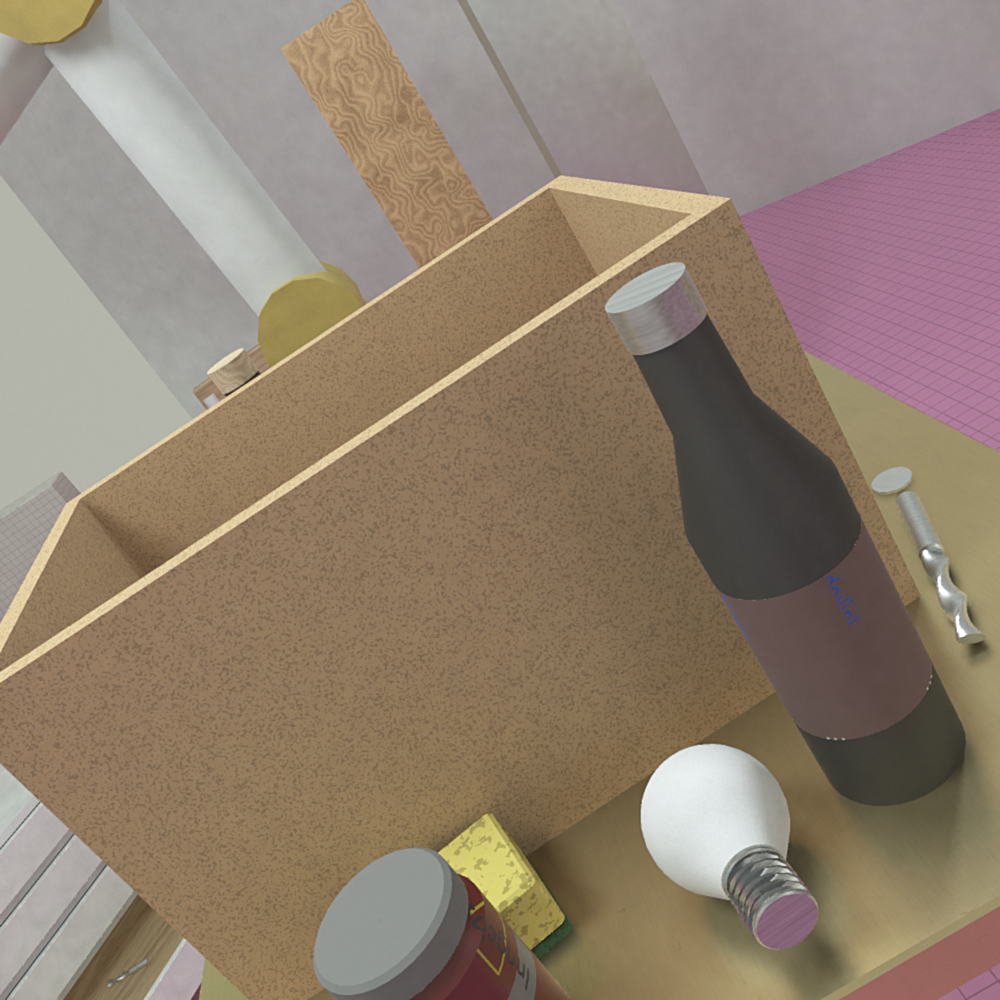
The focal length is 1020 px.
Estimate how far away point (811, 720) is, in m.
0.400
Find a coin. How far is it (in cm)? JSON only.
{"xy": [892, 481], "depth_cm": 58.1}
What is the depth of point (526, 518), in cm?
44.0
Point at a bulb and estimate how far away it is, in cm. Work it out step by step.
Location: (728, 839)
Edge pixels: (693, 746), (747, 926)
Size in pixels = sqrt((747 - 693)^2 + (926 - 746)^2) = 188 px
Real size: about 7.1 cm
Distance = focal length * real size / size in pixels = 1020 * 7.1 / 188 = 38.5 cm
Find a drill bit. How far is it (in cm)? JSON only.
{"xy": [937, 566], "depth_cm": 49.4}
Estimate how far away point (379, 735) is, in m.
0.460
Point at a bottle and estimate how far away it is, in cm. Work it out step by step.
Location: (791, 558)
Edge pixels: (710, 577), (850, 496)
Size in pixels = sqrt((850 - 710)^2 + (577 - 496)^2) = 162 px
Real size: about 5.8 cm
Distance = focal length * real size / size in pixels = 1020 * 5.8 / 162 = 36.5 cm
